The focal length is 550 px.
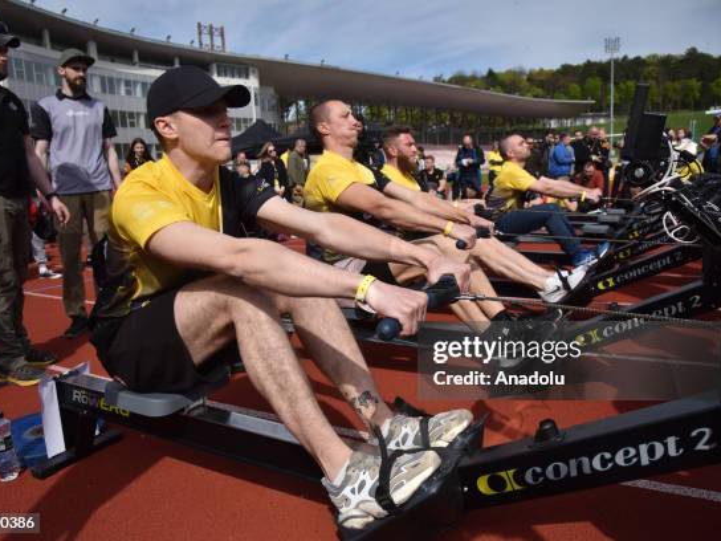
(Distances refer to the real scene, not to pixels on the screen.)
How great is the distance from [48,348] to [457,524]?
3.84 metres

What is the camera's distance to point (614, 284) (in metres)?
4.19

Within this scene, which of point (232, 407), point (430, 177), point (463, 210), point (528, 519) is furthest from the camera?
point (430, 177)

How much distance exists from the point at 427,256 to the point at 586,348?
1.56 metres

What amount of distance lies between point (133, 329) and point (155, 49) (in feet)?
146

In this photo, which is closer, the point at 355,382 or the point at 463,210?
the point at 355,382

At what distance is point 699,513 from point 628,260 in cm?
344

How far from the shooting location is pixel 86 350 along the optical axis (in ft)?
14.5

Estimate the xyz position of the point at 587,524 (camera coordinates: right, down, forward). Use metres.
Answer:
(0.87, 0.97, 2.14)

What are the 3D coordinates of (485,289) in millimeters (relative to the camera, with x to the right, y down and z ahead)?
(793, 122, 3536)

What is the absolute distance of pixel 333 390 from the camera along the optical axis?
3.43m

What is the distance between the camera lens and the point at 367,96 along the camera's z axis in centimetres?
5470

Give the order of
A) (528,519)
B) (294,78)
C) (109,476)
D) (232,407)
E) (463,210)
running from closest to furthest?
1. (528,519)
2. (109,476)
3. (232,407)
4. (463,210)
5. (294,78)

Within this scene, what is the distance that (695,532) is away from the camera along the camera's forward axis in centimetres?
206

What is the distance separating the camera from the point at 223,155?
2303 mm

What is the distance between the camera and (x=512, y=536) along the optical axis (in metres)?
2.08

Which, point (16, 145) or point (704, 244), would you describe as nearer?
point (704, 244)

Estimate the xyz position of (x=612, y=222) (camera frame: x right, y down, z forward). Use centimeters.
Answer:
(258, -50, 574)

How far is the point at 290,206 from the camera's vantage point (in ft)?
8.48

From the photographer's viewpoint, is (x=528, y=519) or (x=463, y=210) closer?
(x=528, y=519)

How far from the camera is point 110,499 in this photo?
7.99 feet

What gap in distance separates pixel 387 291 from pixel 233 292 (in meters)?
0.63

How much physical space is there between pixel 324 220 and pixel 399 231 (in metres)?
1.99
